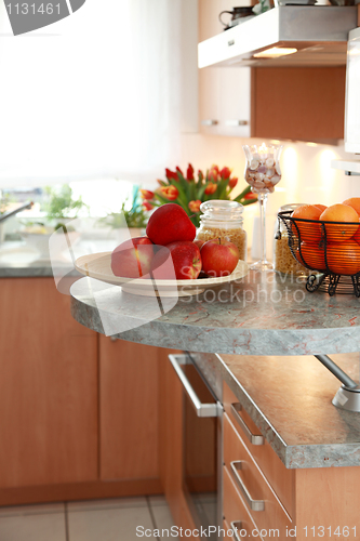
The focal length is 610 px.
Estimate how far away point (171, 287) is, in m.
1.032
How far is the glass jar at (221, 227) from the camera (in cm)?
131.5
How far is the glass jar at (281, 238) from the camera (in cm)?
122.9
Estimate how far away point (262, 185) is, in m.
1.332
